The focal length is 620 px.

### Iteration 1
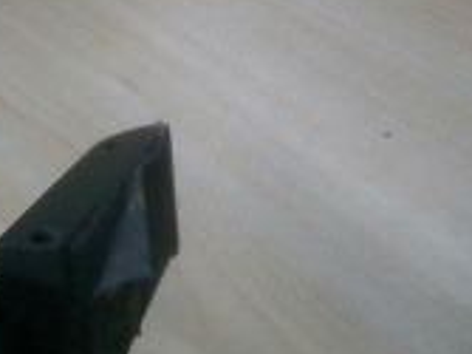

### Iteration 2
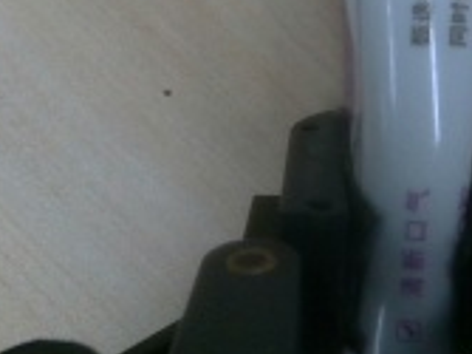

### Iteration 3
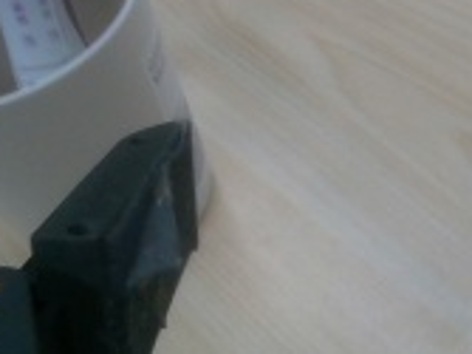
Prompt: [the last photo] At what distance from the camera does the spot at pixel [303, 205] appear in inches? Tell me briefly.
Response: 9.1 inches or so.

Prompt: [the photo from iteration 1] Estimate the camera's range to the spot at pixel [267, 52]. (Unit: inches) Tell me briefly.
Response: Estimated at 6.3 inches.

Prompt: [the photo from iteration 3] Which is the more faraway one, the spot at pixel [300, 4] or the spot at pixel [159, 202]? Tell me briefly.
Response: the spot at pixel [300, 4]

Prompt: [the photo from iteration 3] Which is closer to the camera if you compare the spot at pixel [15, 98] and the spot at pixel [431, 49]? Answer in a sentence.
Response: The closer one is the spot at pixel [15, 98].

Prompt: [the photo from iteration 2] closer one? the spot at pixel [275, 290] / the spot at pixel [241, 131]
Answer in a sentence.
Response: The closer one is the spot at pixel [275, 290].

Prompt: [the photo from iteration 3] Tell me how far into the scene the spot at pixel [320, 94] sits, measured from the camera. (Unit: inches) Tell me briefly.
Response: Looks like 10.2 inches.

